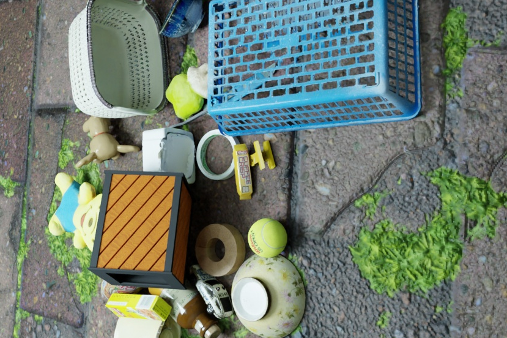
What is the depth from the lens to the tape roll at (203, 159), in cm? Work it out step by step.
Edge pixels: (217, 129), (217, 180)
True size across the line of sight: about 9.5 cm
Apparent size = 180 - 129 = 51 px
Focal length: about 560 px
Distance from the camera = focal length * true size / apparent size = 560 * 9.5 / 51 = 104.3 cm
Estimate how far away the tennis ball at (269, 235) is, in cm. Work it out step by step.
Edge pixels: (247, 237), (287, 237)
True size across the line of sight: about 6.7 cm
Apparent size = 287 - 247 = 40 px
Distance from the camera = focal length * true size / apparent size = 560 * 6.7 / 40 = 93.8 cm
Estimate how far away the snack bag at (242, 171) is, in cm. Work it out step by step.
Edge pixels: (239, 143), (245, 199)
True size across the line of sight: about 10.0 cm
Apparent size = sqrt((245 - 239)^2 + (199 - 143)^2) = 56 px
Distance from the camera = focal length * true size / apparent size = 560 * 10.0 / 56 = 100.0 cm
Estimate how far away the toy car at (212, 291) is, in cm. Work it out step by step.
Edge pixels: (196, 264), (222, 318)
True size across the line of sight: about 10.7 cm
Apparent size = sqrt((222 - 196)^2 + (318 - 264)^2) = 60 px
Distance from the camera = focal length * true size / apparent size = 560 * 10.7 / 60 = 99.9 cm
